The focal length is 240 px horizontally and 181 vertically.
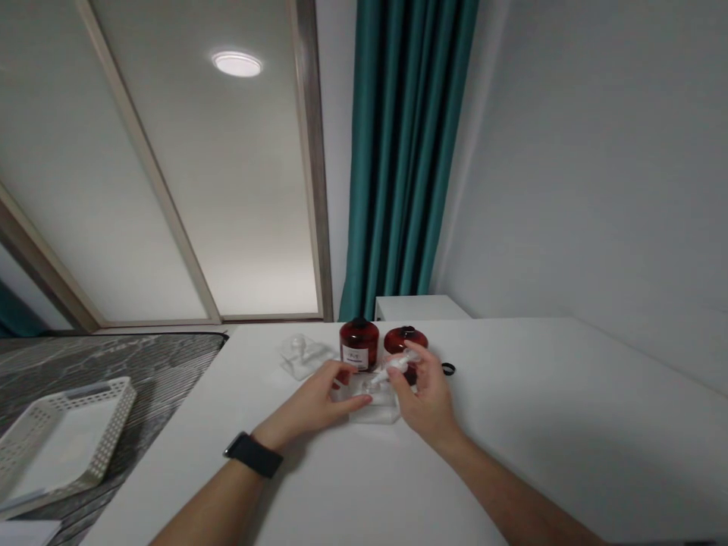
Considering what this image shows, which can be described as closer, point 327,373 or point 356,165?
point 327,373

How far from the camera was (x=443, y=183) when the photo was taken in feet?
3.495

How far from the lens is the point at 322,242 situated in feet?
4.423

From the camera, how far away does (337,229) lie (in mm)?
1238

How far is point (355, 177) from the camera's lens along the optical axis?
1037 millimetres

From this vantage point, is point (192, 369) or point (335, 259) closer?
point (192, 369)

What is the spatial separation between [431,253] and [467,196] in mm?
418

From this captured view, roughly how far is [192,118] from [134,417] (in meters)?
1.535

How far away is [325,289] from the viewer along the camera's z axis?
1.537 m

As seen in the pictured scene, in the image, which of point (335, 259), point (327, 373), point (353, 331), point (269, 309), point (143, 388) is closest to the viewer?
point (327, 373)

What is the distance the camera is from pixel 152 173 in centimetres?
112.5

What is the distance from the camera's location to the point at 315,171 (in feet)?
3.632

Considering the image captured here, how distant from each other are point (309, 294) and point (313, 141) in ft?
3.902

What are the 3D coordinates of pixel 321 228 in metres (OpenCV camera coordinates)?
(-0.238, -0.324, 1.302)

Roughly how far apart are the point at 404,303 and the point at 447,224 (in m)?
0.637

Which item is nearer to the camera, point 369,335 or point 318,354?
point 369,335

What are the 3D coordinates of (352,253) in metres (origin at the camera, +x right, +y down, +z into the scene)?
(-0.067, -0.136, 1.279)

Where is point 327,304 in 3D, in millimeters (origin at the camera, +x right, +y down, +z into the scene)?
(-250, 286, 1602)

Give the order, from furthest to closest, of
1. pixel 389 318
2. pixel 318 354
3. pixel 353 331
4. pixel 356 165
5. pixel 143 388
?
1. pixel 389 318
2. pixel 356 165
3. pixel 143 388
4. pixel 318 354
5. pixel 353 331

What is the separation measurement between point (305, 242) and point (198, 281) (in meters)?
0.878

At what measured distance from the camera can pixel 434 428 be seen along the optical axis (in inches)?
11.00

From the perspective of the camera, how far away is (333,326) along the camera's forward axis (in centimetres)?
57.6

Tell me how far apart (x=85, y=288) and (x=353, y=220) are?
2.106 meters
